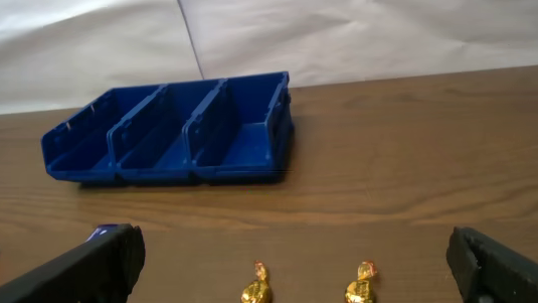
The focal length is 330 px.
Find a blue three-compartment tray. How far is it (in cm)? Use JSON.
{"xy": [205, 129], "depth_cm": 40.5}
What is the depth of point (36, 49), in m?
0.644
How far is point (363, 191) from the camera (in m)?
0.359
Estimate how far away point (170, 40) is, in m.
0.595
